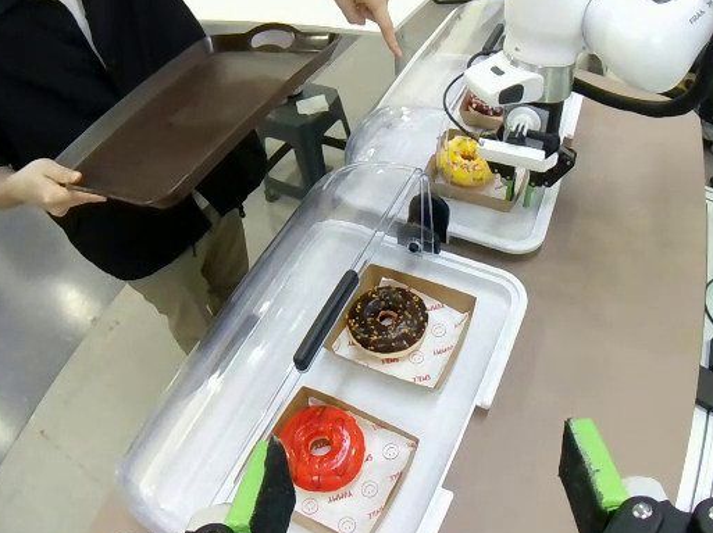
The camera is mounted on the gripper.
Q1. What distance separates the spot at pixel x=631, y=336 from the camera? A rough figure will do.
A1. 604 mm, roughly.

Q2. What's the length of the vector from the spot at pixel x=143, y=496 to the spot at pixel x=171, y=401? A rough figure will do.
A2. Roughly 114 mm.

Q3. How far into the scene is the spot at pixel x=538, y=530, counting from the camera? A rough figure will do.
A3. Roughly 453 mm.

